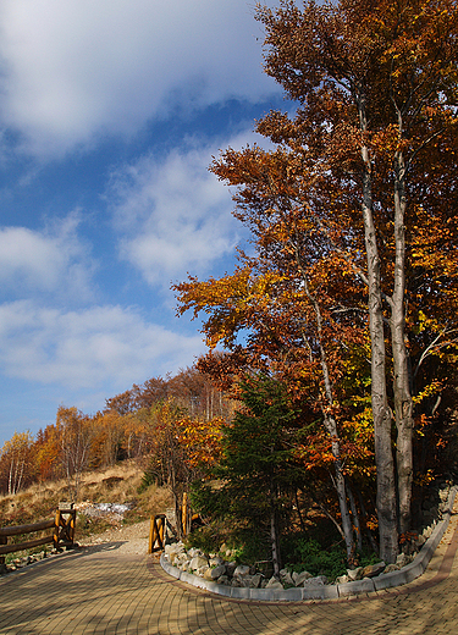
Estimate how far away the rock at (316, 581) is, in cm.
563.9
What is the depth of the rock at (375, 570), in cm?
589.1
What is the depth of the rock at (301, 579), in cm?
596.7
